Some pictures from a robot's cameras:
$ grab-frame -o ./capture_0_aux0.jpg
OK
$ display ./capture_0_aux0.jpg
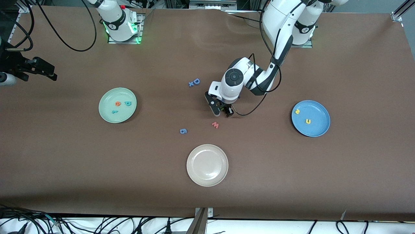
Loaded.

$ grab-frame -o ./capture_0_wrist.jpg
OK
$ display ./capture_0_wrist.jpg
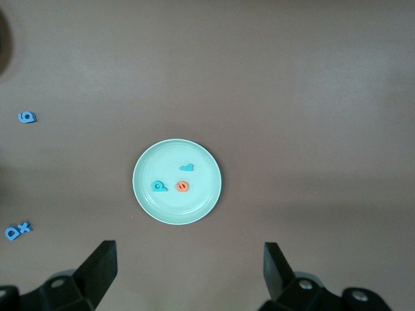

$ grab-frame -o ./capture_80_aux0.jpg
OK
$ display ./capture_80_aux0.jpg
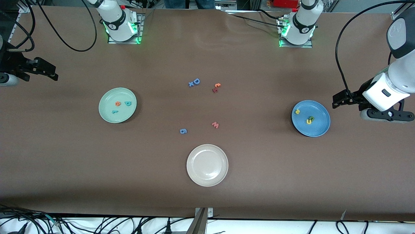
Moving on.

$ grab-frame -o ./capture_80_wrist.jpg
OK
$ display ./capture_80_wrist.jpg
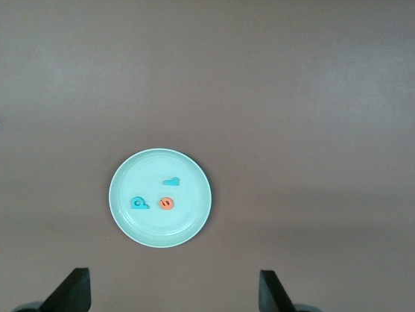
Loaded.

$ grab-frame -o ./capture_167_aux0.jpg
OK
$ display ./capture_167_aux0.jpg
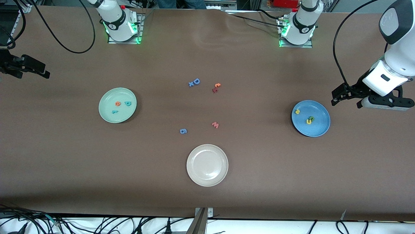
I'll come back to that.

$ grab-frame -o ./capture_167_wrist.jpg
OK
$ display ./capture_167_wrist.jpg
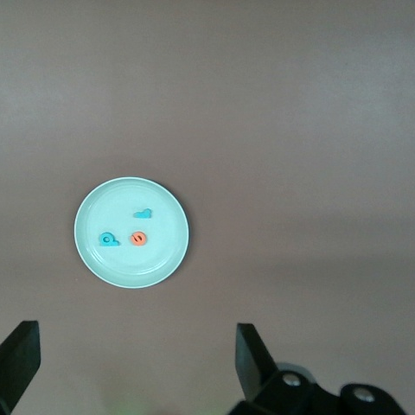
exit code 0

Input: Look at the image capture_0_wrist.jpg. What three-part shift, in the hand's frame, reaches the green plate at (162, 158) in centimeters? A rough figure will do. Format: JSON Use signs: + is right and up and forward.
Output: {"right_cm": -9, "up_cm": 1, "forward_cm": 41}
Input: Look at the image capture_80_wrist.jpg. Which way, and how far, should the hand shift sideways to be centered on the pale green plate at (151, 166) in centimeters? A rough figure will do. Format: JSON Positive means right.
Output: {"right_cm": -7}
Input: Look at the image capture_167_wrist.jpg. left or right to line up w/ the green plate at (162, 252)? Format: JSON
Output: {"result": "right"}
